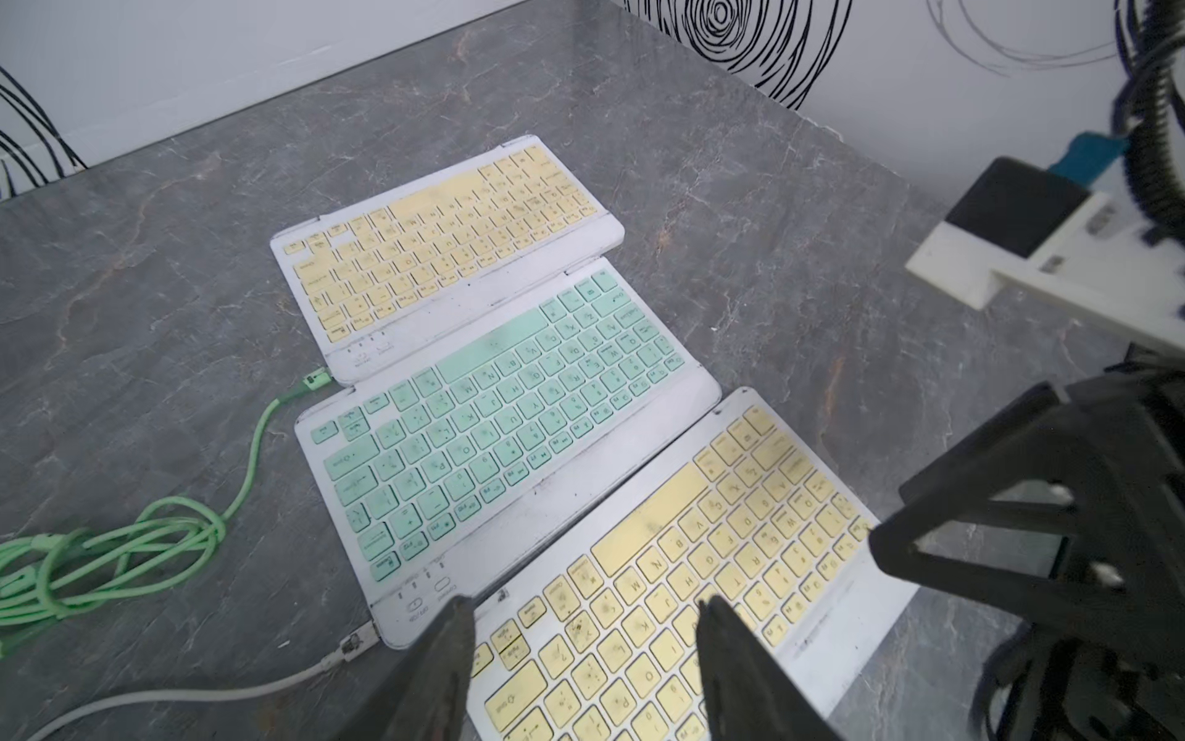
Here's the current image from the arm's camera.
Quick check: is the green keyboard @ (434,451) less than 20 centimeters wide? Return a boolean.
true
Is the gripper opening of 20 centimeters too narrow to fit around the wireless keyboard @ (483,423)? Return a boolean.
false
